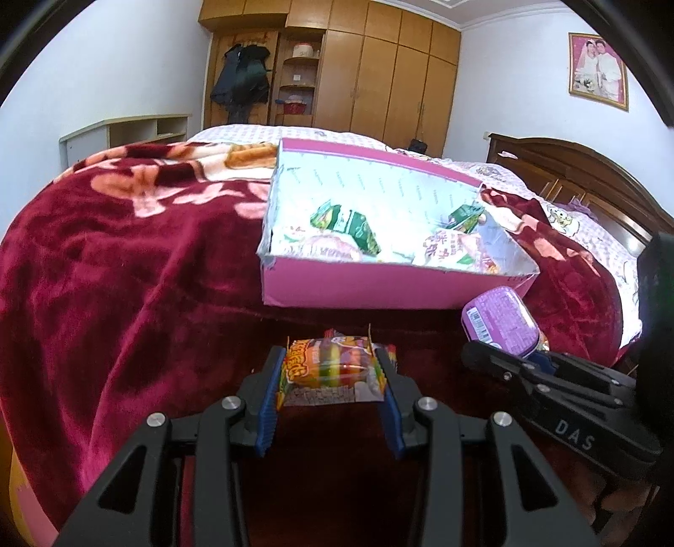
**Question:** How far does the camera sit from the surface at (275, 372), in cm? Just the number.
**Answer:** 9.9

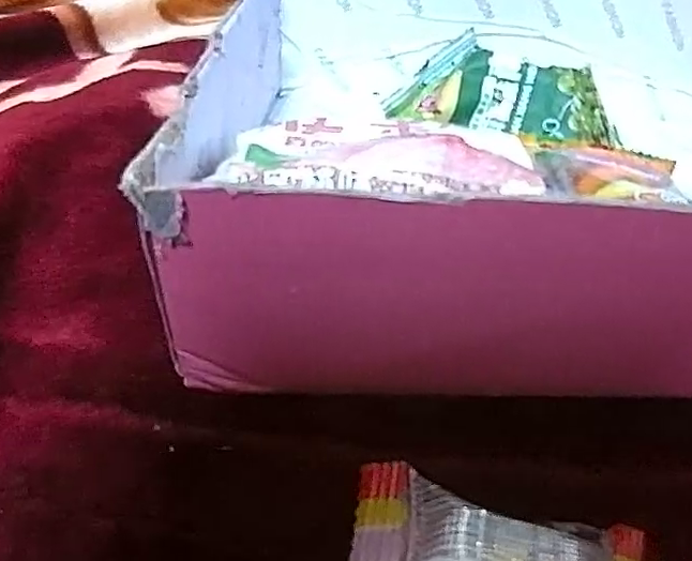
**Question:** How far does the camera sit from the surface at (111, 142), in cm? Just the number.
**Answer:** 20.1

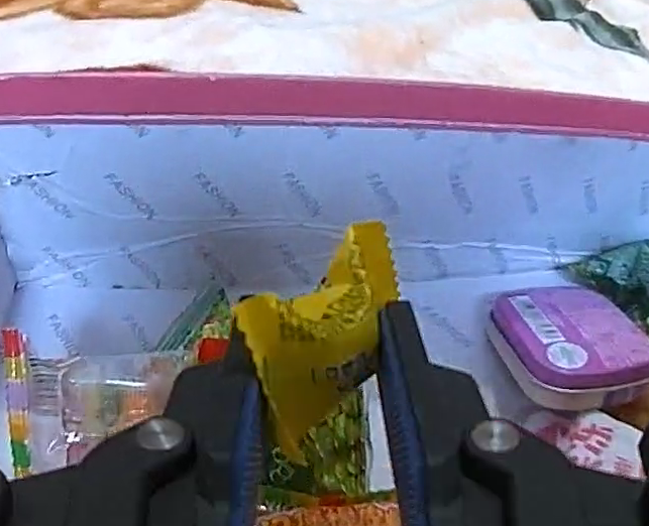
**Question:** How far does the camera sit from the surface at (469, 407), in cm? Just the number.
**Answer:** 9.3

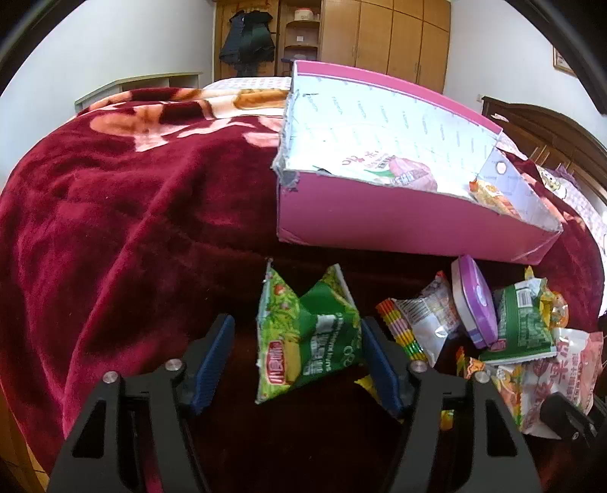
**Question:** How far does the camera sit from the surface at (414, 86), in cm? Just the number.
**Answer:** 17.0

